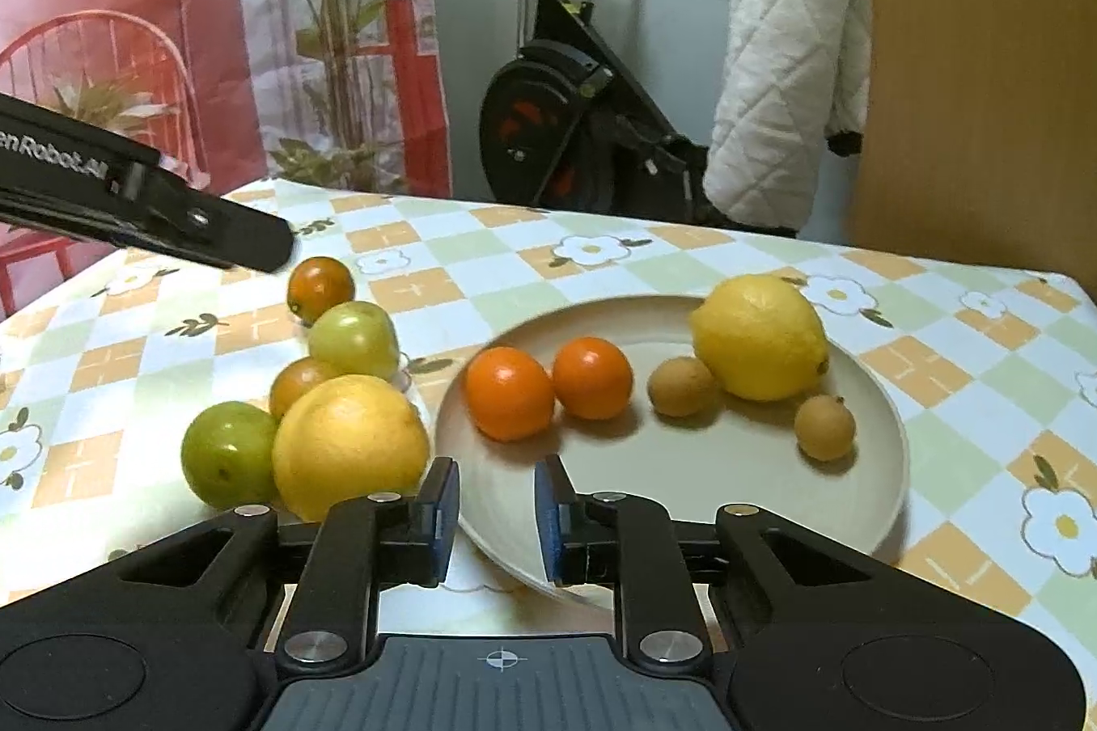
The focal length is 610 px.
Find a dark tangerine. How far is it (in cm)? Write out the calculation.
Position in the image: (319, 287)
Opposite edges: (287, 305), (347, 267)
Size in pixels = √((347 - 287)² + (305 - 267)²) = 71 px
True size ≈ 4.3 cm
Depth = focal length × true size / size in pixels = 610 × 4.3 / 71 = 36.9 cm
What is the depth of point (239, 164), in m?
0.982
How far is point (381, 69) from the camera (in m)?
1.069
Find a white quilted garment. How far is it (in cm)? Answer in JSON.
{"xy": [790, 55], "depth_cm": 62.8}
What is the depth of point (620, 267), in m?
0.409
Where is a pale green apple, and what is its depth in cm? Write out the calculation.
Position in the image: (355, 340)
Opposite edges: (307, 331), (398, 344)
Size in pixels = √((398 - 307)² + (344 - 331)²) = 92 px
True size ≈ 4.6 cm
Depth = focal length × true size / size in pixels = 610 × 4.6 / 92 = 30.5 cm
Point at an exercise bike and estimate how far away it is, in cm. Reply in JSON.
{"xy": [572, 120], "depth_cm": 120.4}
